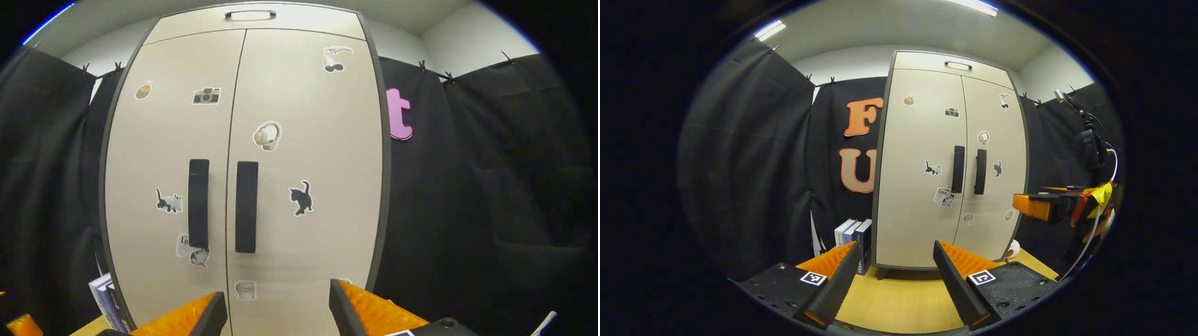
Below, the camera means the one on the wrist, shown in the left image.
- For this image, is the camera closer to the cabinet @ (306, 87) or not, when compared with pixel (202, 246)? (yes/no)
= no
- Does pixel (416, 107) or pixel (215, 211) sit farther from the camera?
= pixel (416, 107)
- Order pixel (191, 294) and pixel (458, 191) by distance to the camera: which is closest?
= pixel (191, 294)
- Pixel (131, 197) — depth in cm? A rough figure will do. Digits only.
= 31
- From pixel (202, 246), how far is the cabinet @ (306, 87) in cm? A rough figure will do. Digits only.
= 35
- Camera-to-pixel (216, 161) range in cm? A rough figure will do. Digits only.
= 33
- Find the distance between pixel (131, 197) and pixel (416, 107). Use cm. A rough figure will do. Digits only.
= 118
